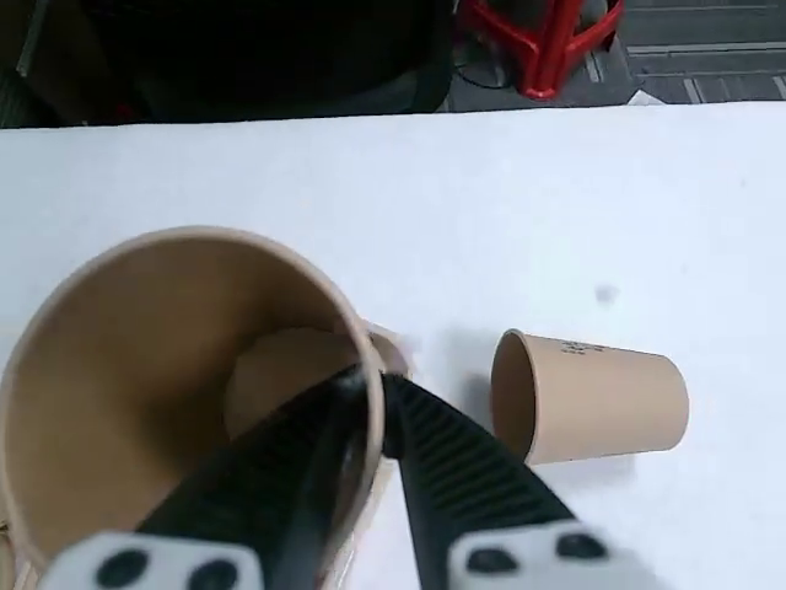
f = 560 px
Prompt: how wide is the stray cup at x=590, y=396, more than 1 in?
Response: Yep

Prompt: Report the depth value at the stray cup at x=590, y=396.
Response: Somewhere near 10.4 in.

